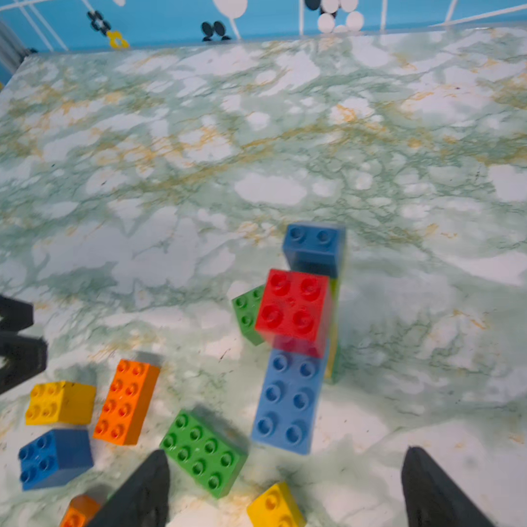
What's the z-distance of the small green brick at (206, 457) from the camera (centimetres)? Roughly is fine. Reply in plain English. The camera is 25 centimeters from the small green brick at (206, 457).
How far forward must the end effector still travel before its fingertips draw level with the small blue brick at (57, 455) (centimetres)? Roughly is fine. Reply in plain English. I'd say 11 centimeters.
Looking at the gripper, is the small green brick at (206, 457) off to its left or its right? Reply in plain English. I'd say left.
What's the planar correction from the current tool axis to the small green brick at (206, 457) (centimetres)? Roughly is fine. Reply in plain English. Aligning the claw with the small green brick at (206, 457) in the end effector's frame takes 6 centimeters left and 14 centimeters down.
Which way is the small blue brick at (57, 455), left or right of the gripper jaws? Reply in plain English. Left!
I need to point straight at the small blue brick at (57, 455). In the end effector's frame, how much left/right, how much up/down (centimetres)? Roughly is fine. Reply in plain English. The in-plane displacement from the gripper axis to the small blue brick at (57, 455) amounts to 18 centimeters left and 14 centimeters down.
